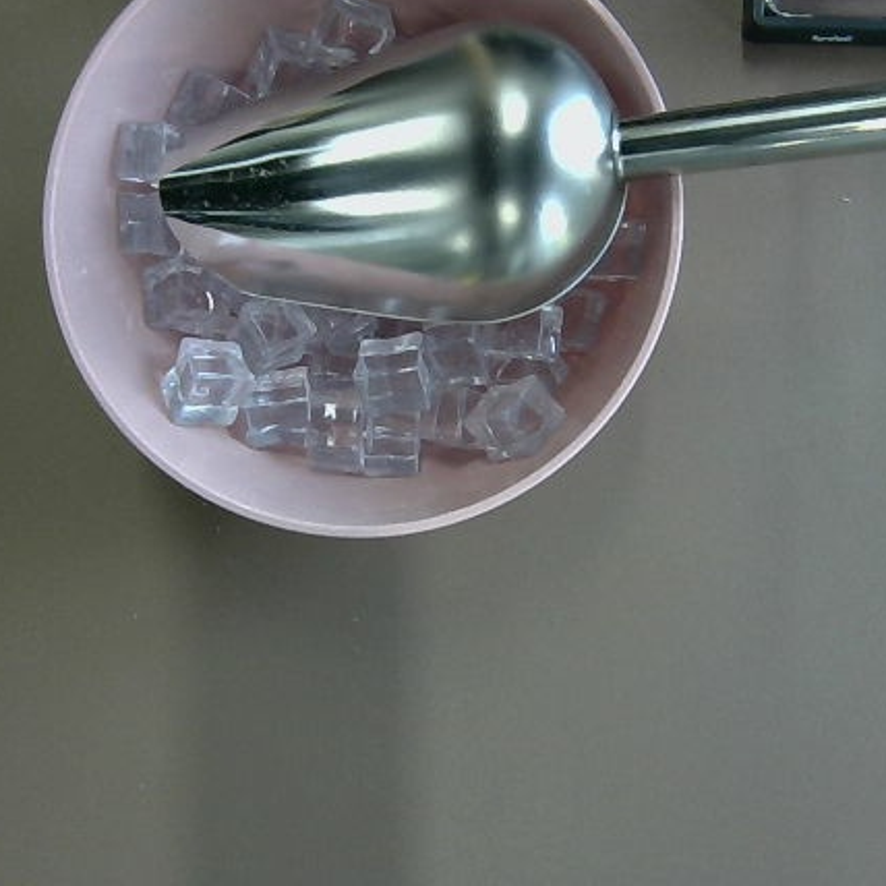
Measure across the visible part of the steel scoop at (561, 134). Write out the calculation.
Real size ≈ 7.0 cm
Endpoints: (518, 27), (605, 244)
Apparent size = sqrt((605 - 518)^2 + (244 - 27)^2) = 234 px
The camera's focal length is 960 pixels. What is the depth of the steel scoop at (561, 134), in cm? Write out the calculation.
Depth = focal length * real size / apparent size = 960 * 7.0 / 234 = 28.7 cm
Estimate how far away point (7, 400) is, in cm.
39.9
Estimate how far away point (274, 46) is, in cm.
34.1
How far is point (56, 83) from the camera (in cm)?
40.4
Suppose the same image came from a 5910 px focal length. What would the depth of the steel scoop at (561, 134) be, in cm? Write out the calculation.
Depth = focal length * real size / apparent size = 5910 * 7.0 / 234 = 176.8 cm
